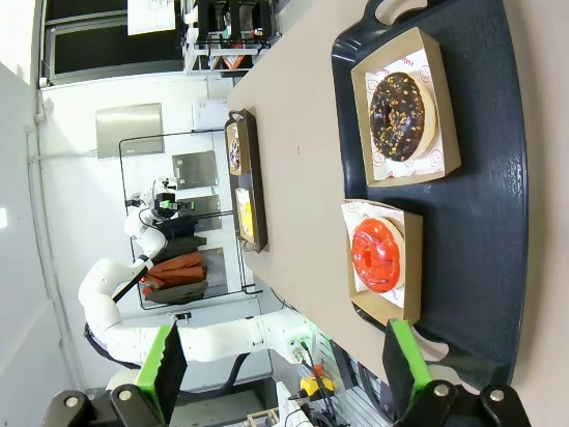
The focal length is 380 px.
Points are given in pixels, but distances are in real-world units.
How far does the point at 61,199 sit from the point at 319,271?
13.752 ft

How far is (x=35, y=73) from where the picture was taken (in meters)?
3.527

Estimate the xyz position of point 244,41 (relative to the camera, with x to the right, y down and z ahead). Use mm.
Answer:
(-344, -1496, 3033)

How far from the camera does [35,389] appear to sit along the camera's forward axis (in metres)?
2.713

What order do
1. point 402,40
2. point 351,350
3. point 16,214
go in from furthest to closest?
point 16,214
point 351,350
point 402,40

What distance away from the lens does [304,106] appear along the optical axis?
2.157 feet

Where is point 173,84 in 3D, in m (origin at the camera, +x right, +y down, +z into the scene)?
(-1.331, -1.570, 4.237)

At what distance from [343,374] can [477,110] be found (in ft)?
2.735

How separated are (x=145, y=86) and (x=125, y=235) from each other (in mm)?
1810

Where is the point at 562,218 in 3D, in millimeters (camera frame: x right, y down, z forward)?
(215, 2, 235)

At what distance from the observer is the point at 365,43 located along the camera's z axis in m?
0.440

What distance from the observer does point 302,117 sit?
67.6cm

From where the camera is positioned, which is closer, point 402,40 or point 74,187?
point 402,40

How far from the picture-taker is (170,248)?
4255mm

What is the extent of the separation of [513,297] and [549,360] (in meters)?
0.067

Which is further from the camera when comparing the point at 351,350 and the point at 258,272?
the point at 258,272

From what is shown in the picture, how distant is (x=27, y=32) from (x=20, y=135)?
123.4 centimetres

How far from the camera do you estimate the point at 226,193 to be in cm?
460.3

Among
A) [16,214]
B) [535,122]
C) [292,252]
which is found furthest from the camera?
[16,214]

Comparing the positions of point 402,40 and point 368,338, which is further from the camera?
point 368,338

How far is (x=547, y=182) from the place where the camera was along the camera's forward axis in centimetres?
24.5

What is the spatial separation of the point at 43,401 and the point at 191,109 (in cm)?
366.2

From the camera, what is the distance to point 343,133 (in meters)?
0.493
